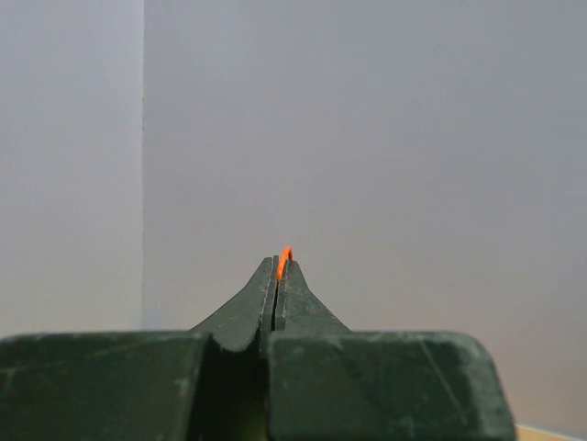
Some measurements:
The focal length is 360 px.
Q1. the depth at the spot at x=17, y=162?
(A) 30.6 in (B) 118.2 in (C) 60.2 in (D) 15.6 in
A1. D

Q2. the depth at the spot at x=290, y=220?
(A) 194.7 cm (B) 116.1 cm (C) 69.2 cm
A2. C

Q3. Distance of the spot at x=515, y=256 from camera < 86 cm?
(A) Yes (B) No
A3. A

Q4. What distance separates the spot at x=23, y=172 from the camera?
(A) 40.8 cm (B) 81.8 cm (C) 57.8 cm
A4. A

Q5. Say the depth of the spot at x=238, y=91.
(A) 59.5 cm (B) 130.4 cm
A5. A

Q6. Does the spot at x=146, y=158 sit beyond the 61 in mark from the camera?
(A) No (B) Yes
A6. A

